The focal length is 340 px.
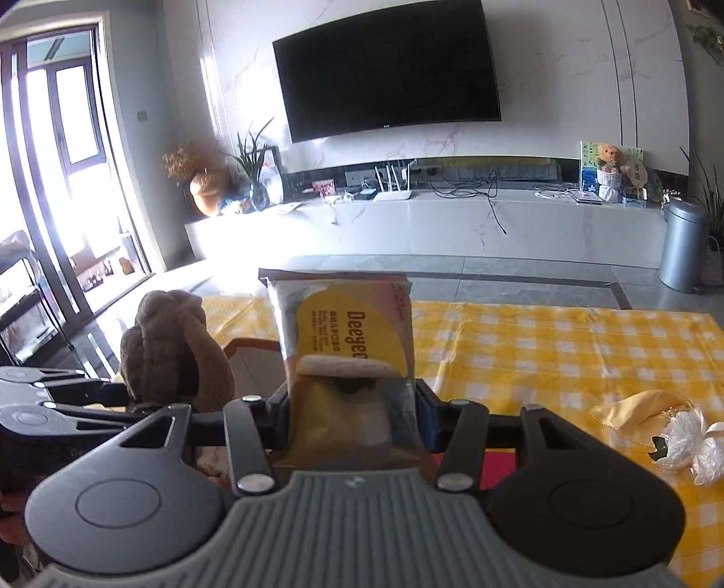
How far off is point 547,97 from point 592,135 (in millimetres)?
309

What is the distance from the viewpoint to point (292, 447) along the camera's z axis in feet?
0.328

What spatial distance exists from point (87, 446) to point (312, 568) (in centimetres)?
13.3

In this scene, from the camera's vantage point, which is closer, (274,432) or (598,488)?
(598,488)

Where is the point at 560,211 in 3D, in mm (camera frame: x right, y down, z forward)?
(978, -453, 1372)

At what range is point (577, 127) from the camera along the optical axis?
1.301m

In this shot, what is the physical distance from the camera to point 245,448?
0.227 feet

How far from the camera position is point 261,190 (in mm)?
2070

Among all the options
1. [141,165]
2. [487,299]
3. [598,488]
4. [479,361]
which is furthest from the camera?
[141,165]

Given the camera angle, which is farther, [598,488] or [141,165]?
[141,165]

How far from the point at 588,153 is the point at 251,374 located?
184.2 centimetres

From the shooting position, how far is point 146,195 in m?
2.208

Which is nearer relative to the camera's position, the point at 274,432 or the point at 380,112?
the point at 274,432

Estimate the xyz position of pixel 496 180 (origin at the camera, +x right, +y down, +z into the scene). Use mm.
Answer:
(774, -699, 1678)

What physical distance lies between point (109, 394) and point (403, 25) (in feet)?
6.163

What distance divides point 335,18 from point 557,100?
51.47 inches

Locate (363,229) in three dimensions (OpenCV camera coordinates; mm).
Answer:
(37, -423, 1842)

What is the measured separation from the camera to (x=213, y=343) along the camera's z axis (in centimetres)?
19.2

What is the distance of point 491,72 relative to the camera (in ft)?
4.119

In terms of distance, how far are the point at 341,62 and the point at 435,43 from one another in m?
0.521

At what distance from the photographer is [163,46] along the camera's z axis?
72.45 inches

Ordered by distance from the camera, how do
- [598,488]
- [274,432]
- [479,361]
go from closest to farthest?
[598,488] < [274,432] < [479,361]

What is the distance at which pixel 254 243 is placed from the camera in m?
2.183
